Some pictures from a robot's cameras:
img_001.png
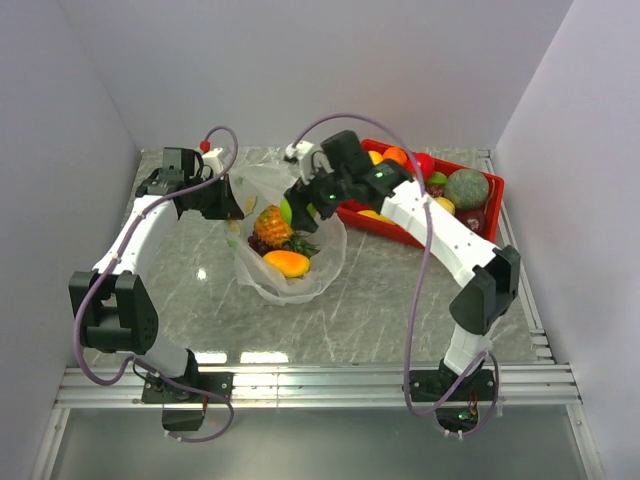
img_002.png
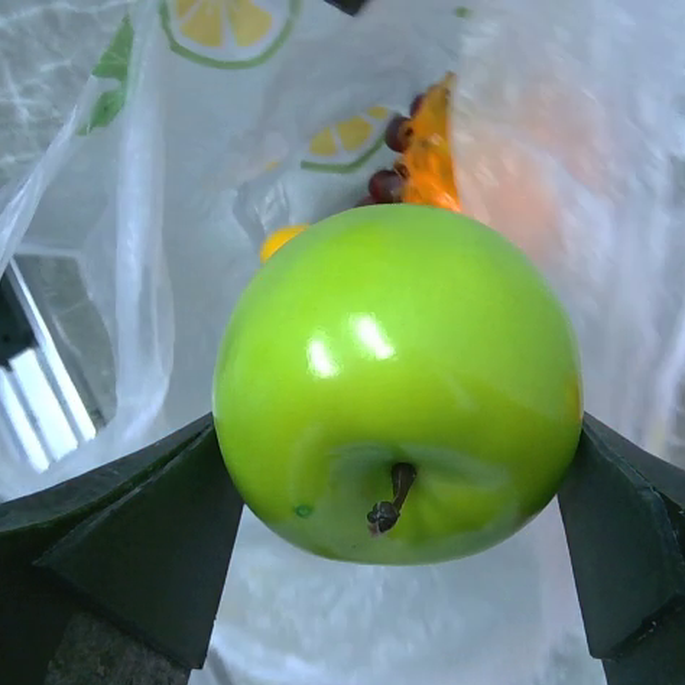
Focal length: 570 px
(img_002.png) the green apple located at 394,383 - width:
7 cm
